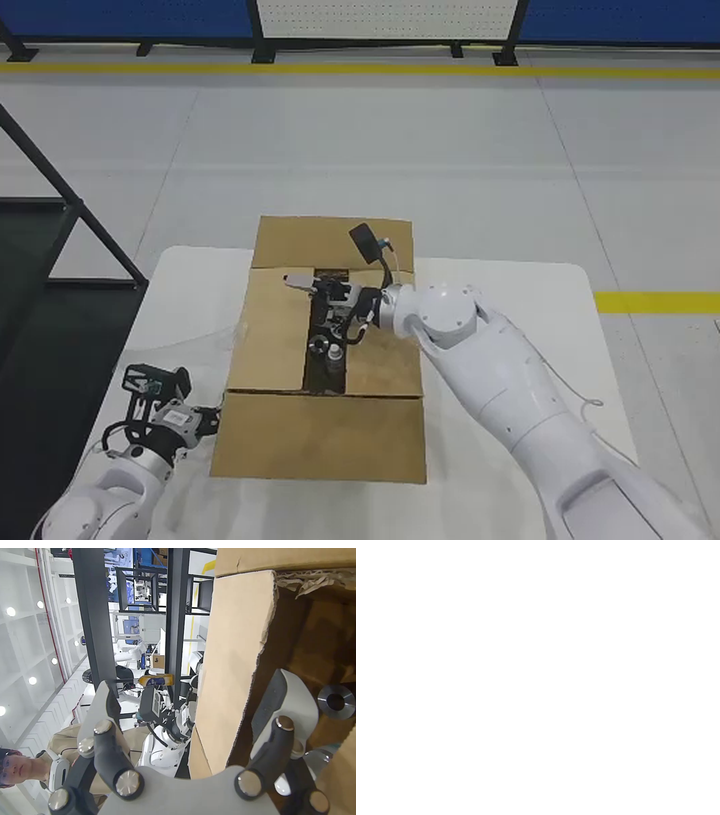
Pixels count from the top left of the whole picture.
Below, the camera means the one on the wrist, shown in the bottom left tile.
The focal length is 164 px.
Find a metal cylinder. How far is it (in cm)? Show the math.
Pixel: (336, 701)
Edge pixels: (341, 683), (345, 719)
Span in the image = √((345 − 341)² + (719 − 683)²) = 36 px
Actual span ≈ 3.4 cm
Distance = focal length × actual span / span in the image = 164 × 3.4 / 36 = 15.5 cm
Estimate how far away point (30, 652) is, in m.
3.600
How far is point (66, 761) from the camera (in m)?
0.737
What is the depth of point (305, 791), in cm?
6.6
